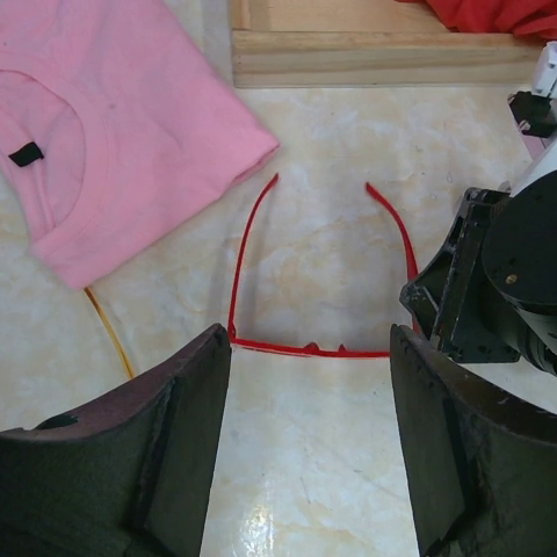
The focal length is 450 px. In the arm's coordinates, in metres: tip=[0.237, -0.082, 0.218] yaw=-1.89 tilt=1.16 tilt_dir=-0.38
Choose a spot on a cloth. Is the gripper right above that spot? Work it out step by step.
Cloth: at (143, 136)
Where the gripper would land: (278, 378)
Offset right in the image ≈ -0.110 m
Offset up in the image ≈ 0.179 m
Image right, in the arm's axes = (cos(yaw), sin(yaw)) = (cos(-1.89), sin(-1.89)) = (-0.314, -0.949)
Image up, in the arm's axes = (-sin(yaw), cos(yaw)) = (0.949, -0.314)
Move = offset right · image right + offset up · image up = -0.110 · (-0.314, -0.949) + 0.179 · (0.949, -0.314) = (0.204, 0.048) m
Target = tip + move = (0.237, -0.082) + (0.204, 0.048) = (0.441, -0.034) m
Distance to move = √(0.204² + 0.048²) = 0.210 m
Lined up (within 0.02 m)? 0.210 ≥ 0.02, so no
